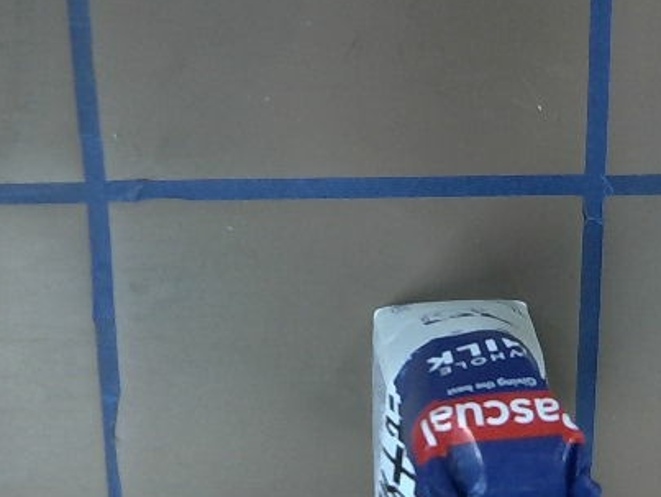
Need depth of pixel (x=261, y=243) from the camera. Somewhere near 370 millimetres.
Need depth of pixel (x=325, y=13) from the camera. Somewhere near 348 millimetres.
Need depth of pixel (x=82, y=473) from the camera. Somewhere near 400 millimetres.
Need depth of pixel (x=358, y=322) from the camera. Somewhere near 374 millimetres.
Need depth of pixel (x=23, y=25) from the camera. Somewhere near 360 millimetres.
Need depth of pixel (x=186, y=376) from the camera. Somewhere near 386 millimetres.
